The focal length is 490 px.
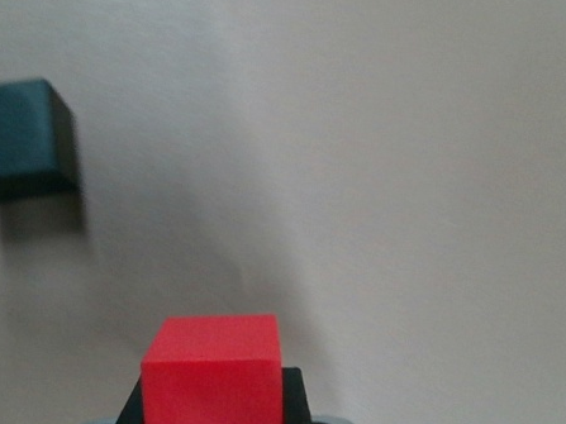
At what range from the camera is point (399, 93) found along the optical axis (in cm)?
22.2

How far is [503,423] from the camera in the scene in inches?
7.85

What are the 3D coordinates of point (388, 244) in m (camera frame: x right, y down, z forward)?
(0.044, 0.014, 0.208)

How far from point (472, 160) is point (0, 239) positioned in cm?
20.1

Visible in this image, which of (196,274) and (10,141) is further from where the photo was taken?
(196,274)

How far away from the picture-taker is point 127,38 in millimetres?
210

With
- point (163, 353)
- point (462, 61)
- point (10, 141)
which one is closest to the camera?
point (163, 353)

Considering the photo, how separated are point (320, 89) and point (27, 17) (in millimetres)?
132

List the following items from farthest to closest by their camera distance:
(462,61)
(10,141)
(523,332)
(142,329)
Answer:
(462,61) → (523,332) → (142,329) → (10,141)

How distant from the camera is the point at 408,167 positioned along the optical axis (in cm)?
21.6

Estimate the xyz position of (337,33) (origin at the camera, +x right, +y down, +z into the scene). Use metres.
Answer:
(0.024, -0.081, 0.224)

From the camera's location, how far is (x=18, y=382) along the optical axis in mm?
178

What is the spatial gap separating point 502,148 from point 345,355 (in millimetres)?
115

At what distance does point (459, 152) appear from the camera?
0.722 feet

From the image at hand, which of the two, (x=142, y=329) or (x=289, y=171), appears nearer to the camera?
(x=142, y=329)

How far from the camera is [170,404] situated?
0.387 ft

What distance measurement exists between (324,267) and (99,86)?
122 millimetres

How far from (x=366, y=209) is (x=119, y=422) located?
0.129 metres

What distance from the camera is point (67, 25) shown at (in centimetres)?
20.8

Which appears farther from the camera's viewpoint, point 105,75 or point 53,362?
point 105,75

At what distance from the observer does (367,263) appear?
20.5 cm

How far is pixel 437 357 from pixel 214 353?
0.114 m

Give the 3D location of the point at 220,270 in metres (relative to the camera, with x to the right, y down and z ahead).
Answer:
(-0.025, 0.023, 0.197)
